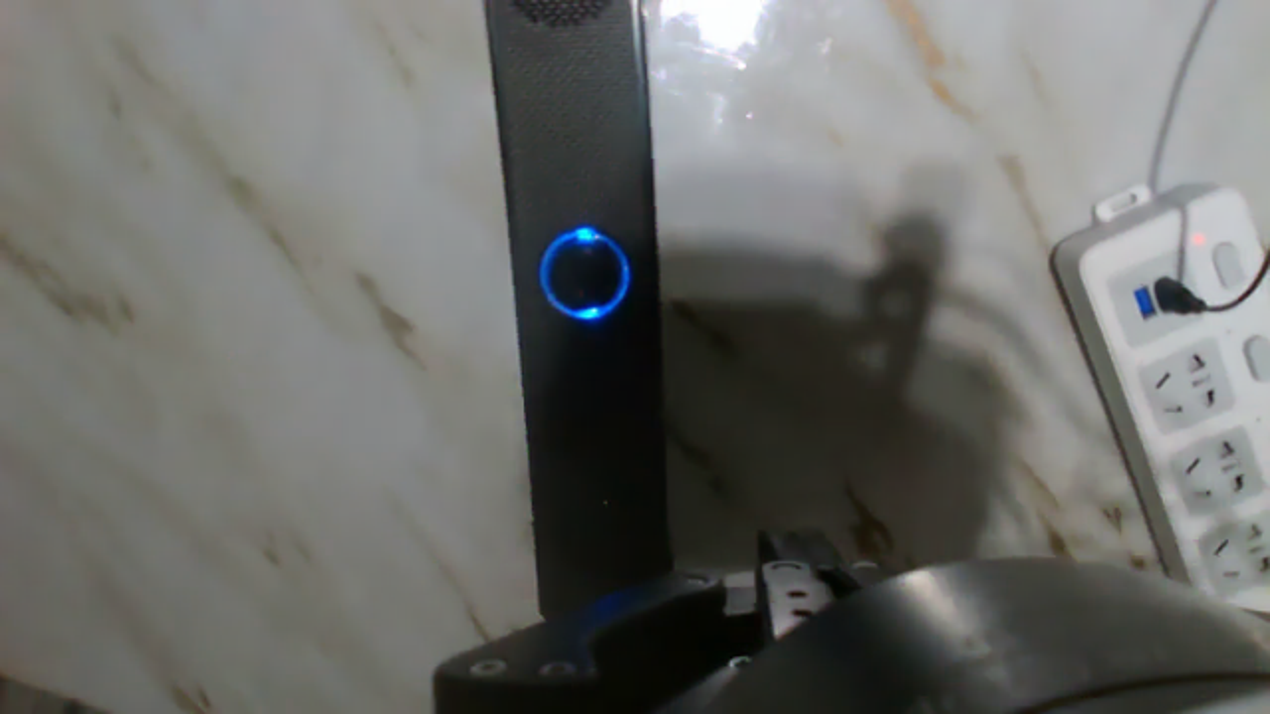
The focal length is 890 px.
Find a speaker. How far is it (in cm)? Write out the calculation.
Location: (566, 42)
Edge pixels: (517, 308), (657, 296)
Span in pixels = √((657 - 517)² + (308 - 296)²) = 141 px
Real span ≈ 5.8 cm
Distance from the camera = focal length · real span / span in pixels = 890 · 5.8 / 141 = 36.6 cm
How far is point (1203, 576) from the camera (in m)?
0.41
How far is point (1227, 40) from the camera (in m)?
0.38
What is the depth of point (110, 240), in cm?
42.7
